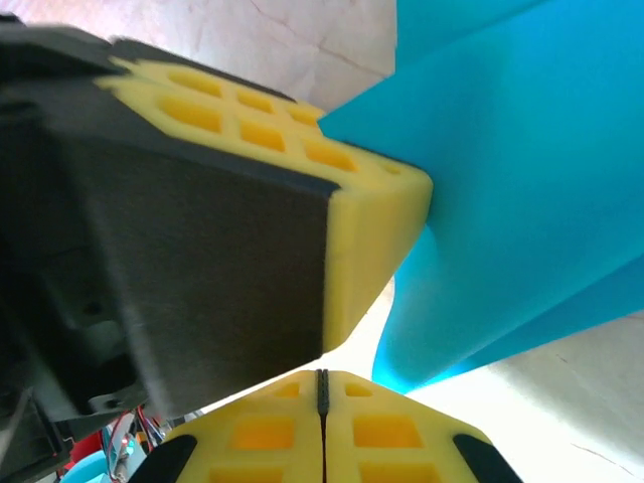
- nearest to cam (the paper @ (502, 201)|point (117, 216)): Point (117, 216)
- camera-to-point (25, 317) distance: 6.1 centimetres
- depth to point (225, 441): 6.2 centimetres
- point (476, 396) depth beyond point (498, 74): 3.1 centimetres
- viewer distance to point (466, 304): 8.3 centimetres
